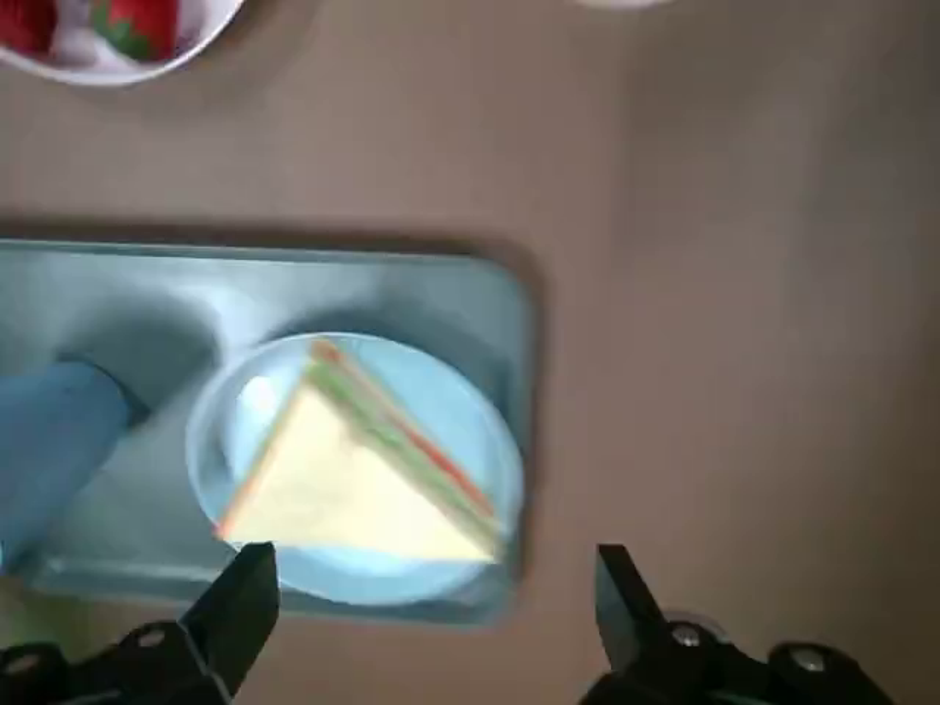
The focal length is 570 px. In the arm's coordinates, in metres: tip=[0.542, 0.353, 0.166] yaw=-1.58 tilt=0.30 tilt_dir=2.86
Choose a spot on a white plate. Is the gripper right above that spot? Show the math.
White plate: at (237, 410)
Spot straight below the gripper: (481, 338)
Error right in the picture ≈ -0.138 m
Error up in the picture ≈ -0.041 m
Picture right, in the arm's axes = (cos(yaw), sin(yaw)) = (cos(-1.58), sin(-1.58)) = (-0.009, -1.000)
Picture up, in the arm's axes = (-sin(yaw), cos(yaw)) = (1.000, -0.009)
Move = error right × picture right + error up × picture up = -0.138 × (-0.009, -1.000) + (-0.041) × (1.000, -0.009) = (-0.040, 0.138) m
New position = tip + move = (0.542, 0.353) + (-0.040, 0.138) = (0.502, 0.491) m
Distance to move = √((-0.040)² + 0.138²) = 0.144 m
Lined up (within 0.02 m)? 0.144 ≥ 0.02, so no
